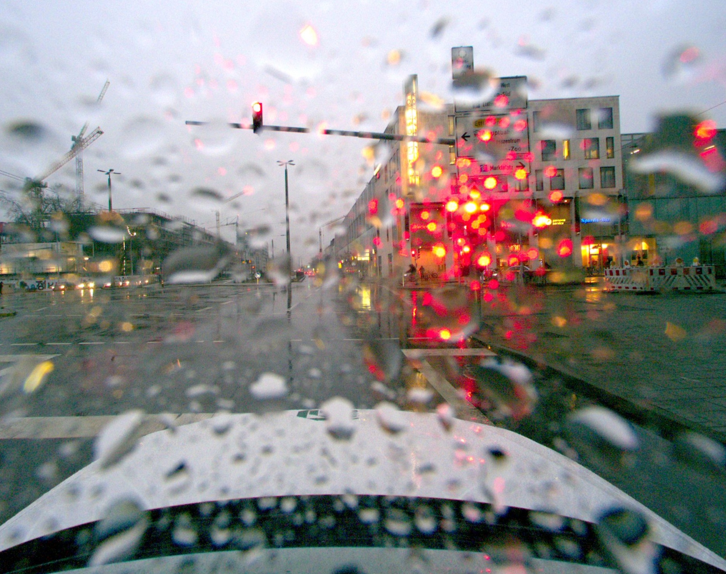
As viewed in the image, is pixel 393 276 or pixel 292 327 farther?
pixel 393 276

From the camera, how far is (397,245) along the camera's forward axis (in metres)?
50.4

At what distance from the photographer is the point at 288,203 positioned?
147 feet

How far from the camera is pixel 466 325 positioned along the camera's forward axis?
994 cm

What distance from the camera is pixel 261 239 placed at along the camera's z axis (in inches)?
1516

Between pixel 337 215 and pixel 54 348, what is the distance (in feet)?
166

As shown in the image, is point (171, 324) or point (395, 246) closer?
point (171, 324)

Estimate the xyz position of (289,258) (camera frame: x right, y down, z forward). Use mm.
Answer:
(-9117, -3504, 45032)

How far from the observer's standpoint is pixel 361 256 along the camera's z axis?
5700 centimetres

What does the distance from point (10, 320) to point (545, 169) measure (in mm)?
16401

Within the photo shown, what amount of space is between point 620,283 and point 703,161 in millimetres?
48764

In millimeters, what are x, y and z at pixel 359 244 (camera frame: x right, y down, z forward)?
(-913, -7058, 62170)

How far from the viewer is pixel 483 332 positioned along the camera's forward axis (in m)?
8.91

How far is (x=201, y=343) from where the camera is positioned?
7269mm

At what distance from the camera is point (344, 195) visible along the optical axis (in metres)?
55.8

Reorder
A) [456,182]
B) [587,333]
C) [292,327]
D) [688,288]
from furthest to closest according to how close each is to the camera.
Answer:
[688,288], [456,182], [292,327], [587,333]

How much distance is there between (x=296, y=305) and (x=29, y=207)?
83844 mm

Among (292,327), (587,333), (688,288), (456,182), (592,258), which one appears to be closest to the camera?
(587,333)

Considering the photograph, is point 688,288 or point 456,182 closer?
point 456,182

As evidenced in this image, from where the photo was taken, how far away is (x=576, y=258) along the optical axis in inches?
1875

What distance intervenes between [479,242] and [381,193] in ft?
53.9

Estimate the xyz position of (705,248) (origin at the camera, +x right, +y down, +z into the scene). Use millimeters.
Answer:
(13122, -1534, 15965)

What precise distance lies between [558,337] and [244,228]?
3478cm
